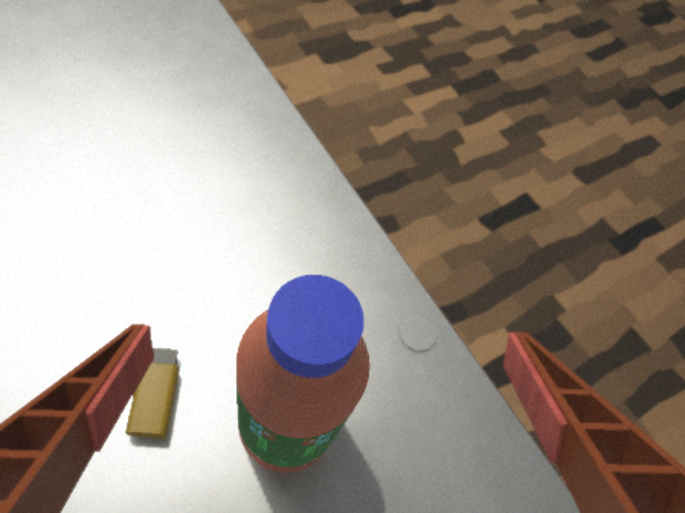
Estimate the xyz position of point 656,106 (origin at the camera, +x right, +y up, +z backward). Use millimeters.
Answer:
(1102, 527, -1905)

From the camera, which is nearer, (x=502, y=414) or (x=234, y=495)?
(x=234, y=495)

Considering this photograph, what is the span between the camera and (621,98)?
1897 millimetres

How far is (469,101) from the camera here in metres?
1.77

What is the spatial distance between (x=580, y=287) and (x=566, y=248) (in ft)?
0.41

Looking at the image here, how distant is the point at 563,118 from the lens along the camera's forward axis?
5.895 feet

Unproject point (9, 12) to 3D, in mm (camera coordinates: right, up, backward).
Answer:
(-246, 180, -394)

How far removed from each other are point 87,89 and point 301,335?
29.8cm

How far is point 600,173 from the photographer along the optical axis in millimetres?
1693

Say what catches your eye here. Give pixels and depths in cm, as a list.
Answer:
- plug (154,397): 26.3 cm
- bottle (301,373): 16.7 cm

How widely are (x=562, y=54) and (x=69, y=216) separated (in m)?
2.04

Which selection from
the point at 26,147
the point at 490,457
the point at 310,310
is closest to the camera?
the point at 310,310

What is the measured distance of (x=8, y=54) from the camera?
0.37m

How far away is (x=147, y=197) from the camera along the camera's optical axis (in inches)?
13.09

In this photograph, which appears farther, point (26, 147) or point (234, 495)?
point (26, 147)

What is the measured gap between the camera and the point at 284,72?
5.583ft

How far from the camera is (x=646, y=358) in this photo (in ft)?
4.54

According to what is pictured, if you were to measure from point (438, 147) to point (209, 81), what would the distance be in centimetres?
132.6
